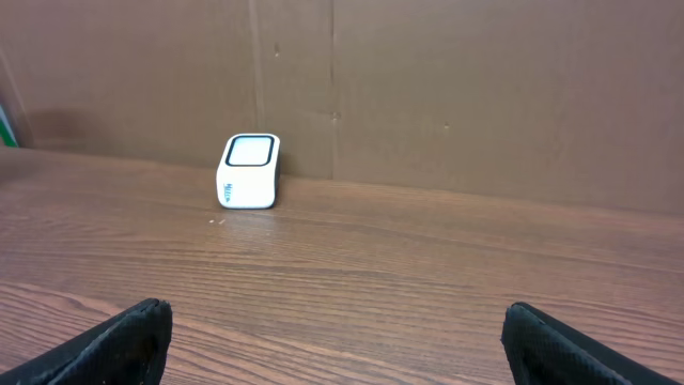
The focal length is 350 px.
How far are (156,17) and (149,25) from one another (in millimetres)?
23

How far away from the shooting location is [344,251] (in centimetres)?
44.9

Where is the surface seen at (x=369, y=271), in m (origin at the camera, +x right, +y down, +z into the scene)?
(0.036, 0.095, 0.412)

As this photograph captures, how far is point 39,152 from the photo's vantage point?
79.2 centimetres

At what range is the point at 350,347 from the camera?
31.2 centimetres

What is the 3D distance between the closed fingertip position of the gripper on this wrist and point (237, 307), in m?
0.292

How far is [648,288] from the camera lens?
15.17 inches

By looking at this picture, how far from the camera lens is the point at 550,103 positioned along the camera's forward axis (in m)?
0.514

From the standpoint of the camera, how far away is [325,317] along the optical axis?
34.5 cm

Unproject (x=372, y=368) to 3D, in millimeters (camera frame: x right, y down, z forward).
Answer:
(28, 150, 292)

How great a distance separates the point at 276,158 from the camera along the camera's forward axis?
0.552m

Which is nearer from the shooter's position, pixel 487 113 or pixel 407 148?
pixel 487 113

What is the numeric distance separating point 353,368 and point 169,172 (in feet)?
1.829

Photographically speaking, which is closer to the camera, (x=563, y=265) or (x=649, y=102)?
(x=563, y=265)

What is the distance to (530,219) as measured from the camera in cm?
52.6

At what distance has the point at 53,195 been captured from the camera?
1.931ft

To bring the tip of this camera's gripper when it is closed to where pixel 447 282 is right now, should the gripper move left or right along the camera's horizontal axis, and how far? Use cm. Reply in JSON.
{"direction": "right", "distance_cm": 12.3}

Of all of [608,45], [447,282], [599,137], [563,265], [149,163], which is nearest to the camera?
[447,282]

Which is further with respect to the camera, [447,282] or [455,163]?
[455,163]

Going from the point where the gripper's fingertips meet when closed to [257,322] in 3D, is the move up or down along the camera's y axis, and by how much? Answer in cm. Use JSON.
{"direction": "down", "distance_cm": 9.3}

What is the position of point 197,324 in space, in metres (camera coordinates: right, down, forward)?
(-0.137, 0.129, 0.334)

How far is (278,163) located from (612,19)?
0.514 m

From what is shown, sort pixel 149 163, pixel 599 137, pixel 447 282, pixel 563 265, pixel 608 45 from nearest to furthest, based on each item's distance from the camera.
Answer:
1. pixel 447 282
2. pixel 563 265
3. pixel 608 45
4. pixel 599 137
5. pixel 149 163

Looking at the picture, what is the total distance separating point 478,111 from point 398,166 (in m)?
0.158

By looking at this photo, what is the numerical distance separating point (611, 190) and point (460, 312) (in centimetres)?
38.4

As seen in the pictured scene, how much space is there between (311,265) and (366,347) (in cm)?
13.2

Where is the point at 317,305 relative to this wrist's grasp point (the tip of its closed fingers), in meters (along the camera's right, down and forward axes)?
(-0.021, 0.083, 0.264)
